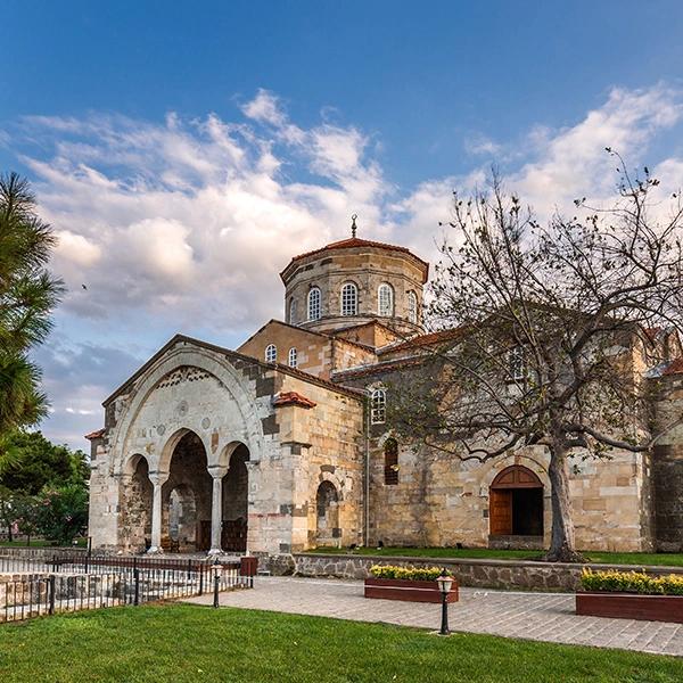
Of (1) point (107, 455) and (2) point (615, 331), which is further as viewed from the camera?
(1) point (107, 455)

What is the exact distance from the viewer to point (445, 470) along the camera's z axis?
24.2 metres

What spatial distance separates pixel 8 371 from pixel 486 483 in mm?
16554

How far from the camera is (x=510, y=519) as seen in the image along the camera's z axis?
2355 centimetres

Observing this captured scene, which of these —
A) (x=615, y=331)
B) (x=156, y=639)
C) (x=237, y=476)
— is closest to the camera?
(x=156, y=639)

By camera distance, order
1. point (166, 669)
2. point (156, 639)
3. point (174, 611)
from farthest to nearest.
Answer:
point (174, 611)
point (156, 639)
point (166, 669)

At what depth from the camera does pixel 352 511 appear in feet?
82.7

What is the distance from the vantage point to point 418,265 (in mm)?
33406

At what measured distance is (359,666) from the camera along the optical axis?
28.5 ft

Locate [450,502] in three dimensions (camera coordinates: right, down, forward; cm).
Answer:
(367, 543, 2383)

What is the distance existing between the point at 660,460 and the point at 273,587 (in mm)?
12586

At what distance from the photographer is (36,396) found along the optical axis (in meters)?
11.4

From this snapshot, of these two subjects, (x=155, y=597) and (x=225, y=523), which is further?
(x=225, y=523)

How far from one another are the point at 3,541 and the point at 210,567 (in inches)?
988

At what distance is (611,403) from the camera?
61.6 feet

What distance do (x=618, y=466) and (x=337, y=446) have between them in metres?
9.23

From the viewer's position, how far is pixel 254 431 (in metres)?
23.5

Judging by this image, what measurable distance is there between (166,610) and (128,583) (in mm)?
3899

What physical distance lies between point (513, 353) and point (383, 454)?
7263 millimetres

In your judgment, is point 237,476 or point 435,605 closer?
point 435,605

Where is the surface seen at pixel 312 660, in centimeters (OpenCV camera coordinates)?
(-37, 404, 895)

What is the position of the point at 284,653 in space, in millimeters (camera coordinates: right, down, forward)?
(-758, 4119, 9312)

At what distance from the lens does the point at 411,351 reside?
2772 cm
